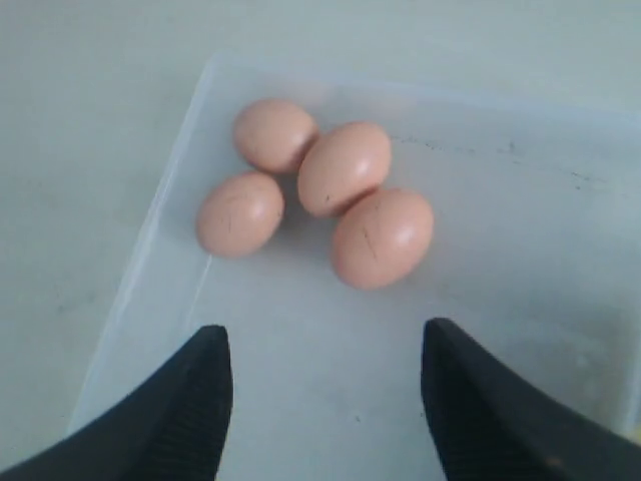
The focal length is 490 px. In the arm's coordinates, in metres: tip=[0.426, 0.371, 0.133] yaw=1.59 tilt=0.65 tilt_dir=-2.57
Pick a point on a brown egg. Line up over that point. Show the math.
Brown egg: at (382, 239)
Where the gripper would land: (423, 337)
Error right in the picture ≈ -0.010 m
Error up in the picture ≈ 0.045 m
Picture right, in the arm's axes = (cos(yaw), sin(yaw)) = (cos(1.59), sin(1.59)) = (-0.019, 1.000)
Picture up, in the arm's axes = (-sin(yaw), cos(yaw)) = (-1.000, -0.019)
Move = error right × picture right + error up × picture up = -0.010 × (-0.019, 1.000) + 0.045 × (-1.000, -0.019) = (-0.045, -0.011) m
Goal = tip + move = (0.426, 0.371) + (-0.045, -0.011) = (0.381, 0.360) m
Length of the move = √((-0.045)² + (-0.011)²) = 0.046 m
Lined up before moving (within 0.02 m)? 0.046 ≥ 0.02, so no
